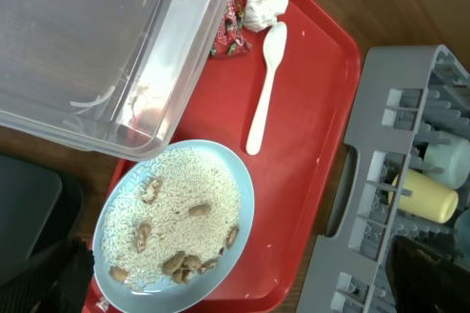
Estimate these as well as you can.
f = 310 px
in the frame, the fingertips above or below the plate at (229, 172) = below
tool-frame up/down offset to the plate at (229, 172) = down: 11.5 centimeters
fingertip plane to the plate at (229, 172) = 23.3 centimeters
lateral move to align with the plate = left: 1.0 centimeters
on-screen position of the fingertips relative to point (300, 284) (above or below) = above
